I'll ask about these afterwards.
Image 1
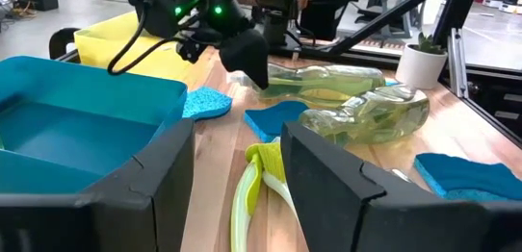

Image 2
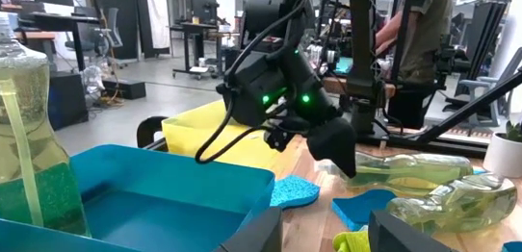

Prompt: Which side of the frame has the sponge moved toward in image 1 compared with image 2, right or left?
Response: Left

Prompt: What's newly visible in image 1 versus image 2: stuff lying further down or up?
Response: Down

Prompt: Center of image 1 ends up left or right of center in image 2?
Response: Right

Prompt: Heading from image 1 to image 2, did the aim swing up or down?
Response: Up

